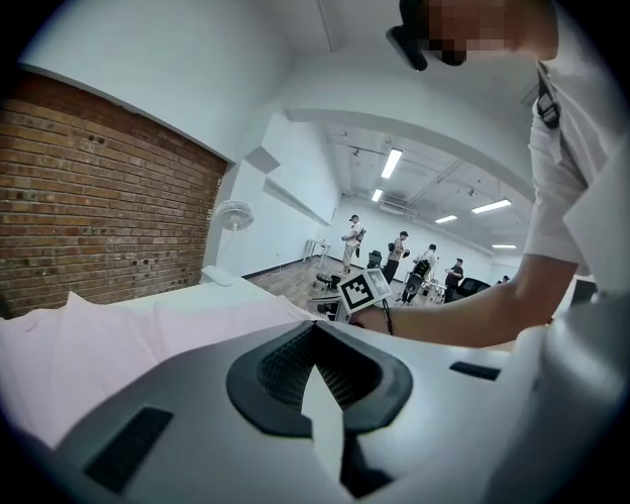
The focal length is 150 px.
- hey which is further back, the spot at (401, 181) or the spot at (354, 199)
= spot at (354, 199)
- hey which is further back, the spot at (302, 257) or the spot at (265, 139)
= spot at (302, 257)
- hey which is further back, the spot at (326, 216) or the spot at (318, 249)
= spot at (318, 249)
